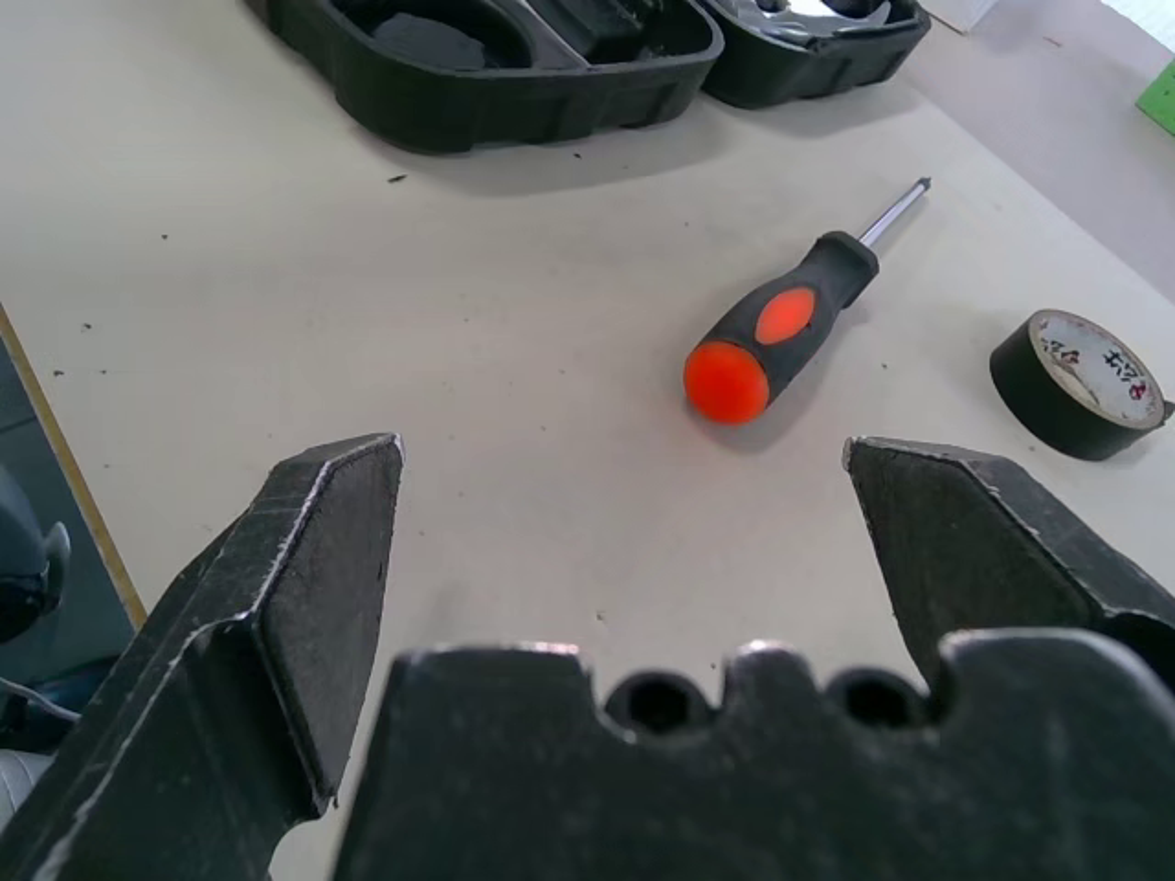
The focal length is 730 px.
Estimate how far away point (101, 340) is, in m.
0.156
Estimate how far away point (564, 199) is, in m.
0.228
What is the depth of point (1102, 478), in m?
0.227
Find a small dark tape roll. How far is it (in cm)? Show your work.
Position in the image: (1034, 395)
Endpoints: (1001, 346), (1118, 451)
Size in the image = sqrt((1118 - 1001)**2 + (451 - 346)**2) = 157 px
Physical size ~ 4.9 cm
Depth = focal length * physical size / size in the image = 730 * 4.9 / 157 = 22.8 cm
